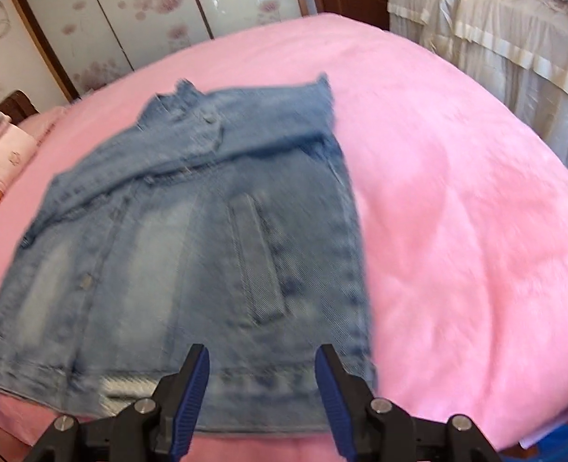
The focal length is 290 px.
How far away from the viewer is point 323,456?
0.448 feet

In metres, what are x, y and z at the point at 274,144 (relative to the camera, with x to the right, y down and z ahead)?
(-0.010, -0.105, 0.332)

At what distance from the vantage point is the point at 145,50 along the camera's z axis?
1.787m

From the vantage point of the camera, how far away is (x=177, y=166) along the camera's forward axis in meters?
0.363

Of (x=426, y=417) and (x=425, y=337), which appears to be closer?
(x=426, y=417)

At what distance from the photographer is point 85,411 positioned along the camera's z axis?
0.526 feet

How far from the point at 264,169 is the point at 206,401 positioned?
0.238 meters

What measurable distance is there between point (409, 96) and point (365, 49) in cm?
32.1

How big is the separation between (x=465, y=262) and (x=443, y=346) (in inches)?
2.87

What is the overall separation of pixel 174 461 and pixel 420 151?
0.336 meters

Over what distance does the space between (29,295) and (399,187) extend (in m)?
0.486

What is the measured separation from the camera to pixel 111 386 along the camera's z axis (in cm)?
17.3

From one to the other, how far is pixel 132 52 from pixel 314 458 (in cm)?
264.0

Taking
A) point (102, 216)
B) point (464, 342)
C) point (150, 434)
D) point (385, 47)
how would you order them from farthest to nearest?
1. point (385, 47)
2. point (102, 216)
3. point (464, 342)
4. point (150, 434)

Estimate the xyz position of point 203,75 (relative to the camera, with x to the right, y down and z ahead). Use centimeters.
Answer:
(-21.5, -45.1, 70.1)

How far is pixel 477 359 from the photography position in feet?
0.476

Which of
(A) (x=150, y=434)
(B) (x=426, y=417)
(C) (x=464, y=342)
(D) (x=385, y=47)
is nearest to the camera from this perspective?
(A) (x=150, y=434)

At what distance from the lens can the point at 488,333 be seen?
15.3 cm

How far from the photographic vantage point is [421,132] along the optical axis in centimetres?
31.2

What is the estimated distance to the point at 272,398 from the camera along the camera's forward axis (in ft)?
0.499

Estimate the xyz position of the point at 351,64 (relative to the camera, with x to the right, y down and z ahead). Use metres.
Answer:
(0.146, -0.353, 0.512)

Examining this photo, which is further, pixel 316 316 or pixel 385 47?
pixel 385 47

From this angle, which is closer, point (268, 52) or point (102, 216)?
point (102, 216)
